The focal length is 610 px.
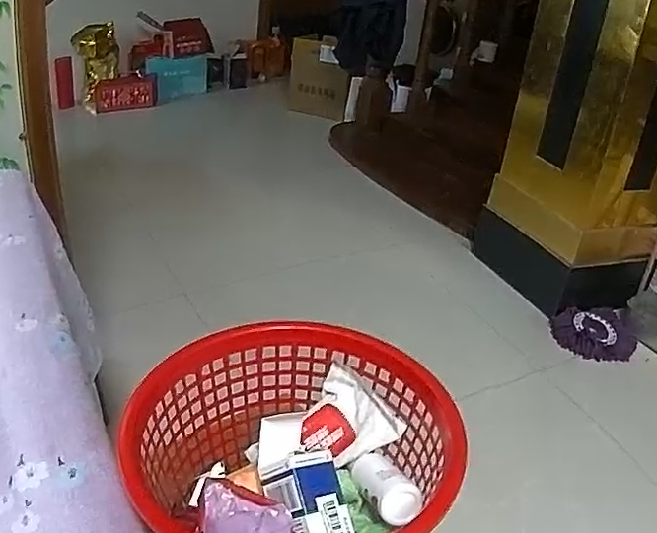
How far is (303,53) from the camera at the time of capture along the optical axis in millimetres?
3578

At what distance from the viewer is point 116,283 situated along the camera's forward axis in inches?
77.49

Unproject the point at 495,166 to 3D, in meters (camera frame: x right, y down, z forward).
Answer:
(0.687, -0.449, 2.502)

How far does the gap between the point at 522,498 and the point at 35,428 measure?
1174mm

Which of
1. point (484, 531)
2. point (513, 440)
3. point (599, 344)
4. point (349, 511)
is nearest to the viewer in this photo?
point (349, 511)

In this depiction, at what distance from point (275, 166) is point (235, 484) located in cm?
266.7

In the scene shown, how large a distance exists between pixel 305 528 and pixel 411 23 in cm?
319.9

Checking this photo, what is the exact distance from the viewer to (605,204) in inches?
69.98

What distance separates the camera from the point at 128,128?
11.554 feet

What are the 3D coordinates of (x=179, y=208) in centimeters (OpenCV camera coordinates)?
(-61.5, -26.4, 247.8)

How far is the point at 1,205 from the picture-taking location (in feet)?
2.287

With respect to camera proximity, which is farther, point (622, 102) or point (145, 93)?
point (145, 93)

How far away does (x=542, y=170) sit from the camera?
6.189 feet

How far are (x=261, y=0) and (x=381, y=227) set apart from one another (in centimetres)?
298.1

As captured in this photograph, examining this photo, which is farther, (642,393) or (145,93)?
(145,93)

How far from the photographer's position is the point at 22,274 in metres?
0.545

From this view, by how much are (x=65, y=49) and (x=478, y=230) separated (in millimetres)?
3347

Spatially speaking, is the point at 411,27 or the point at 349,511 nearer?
the point at 349,511

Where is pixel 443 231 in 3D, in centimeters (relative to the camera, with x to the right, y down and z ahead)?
(45.2, -15.1, 240.9)

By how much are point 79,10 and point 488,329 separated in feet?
12.181

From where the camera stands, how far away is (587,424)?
148.1 cm

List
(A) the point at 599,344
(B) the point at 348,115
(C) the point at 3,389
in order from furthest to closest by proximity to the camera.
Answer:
1. (B) the point at 348,115
2. (A) the point at 599,344
3. (C) the point at 3,389

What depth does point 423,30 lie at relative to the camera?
9.780 feet
